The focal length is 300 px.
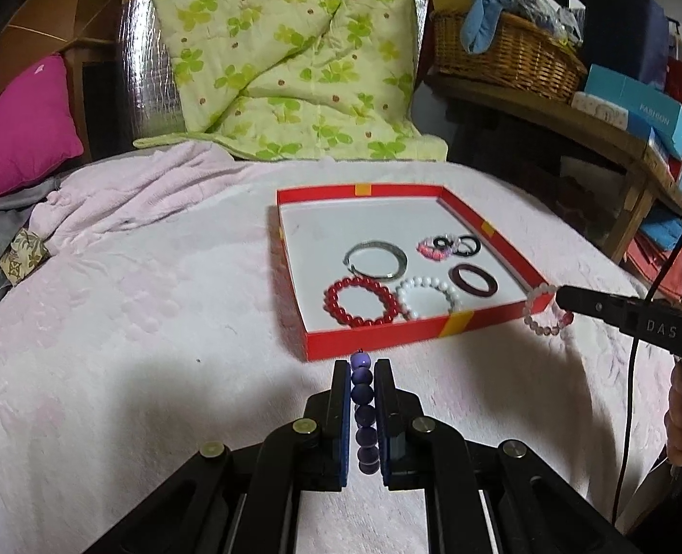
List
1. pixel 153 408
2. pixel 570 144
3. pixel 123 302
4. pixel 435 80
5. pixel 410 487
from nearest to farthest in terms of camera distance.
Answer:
pixel 410 487
pixel 153 408
pixel 123 302
pixel 570 144
pixel 435 80

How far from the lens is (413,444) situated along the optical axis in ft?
0.232

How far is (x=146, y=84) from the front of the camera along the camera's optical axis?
0.650m

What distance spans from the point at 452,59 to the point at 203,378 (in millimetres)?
909

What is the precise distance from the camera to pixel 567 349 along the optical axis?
9.16 inches

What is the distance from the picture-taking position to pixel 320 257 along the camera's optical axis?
31.7cm

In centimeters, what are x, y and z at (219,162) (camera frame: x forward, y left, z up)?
(51.7, 24.0, 22.6)

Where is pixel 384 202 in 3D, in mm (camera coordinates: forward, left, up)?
(434, -65, 112)

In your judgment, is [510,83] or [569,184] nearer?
[510,83]

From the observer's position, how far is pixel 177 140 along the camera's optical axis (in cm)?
56.5

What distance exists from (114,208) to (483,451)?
0.585m

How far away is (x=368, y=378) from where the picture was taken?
0.383 ft

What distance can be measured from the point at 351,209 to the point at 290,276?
180 millimetres

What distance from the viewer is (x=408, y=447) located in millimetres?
71

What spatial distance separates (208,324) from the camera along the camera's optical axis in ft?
0.814

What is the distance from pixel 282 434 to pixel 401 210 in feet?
1.268

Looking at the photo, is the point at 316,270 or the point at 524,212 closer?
the point at 316,270

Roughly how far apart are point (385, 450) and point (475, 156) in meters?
1.278

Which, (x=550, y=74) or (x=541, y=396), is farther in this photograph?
(x=550, y=74)

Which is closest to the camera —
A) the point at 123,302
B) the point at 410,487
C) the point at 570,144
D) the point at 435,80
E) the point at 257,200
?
the point at 410,487

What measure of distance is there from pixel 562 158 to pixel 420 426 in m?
1.035

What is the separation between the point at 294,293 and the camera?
0.252 m

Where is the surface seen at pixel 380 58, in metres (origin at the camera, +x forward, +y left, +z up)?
(0.760, -0.114, 0.708)
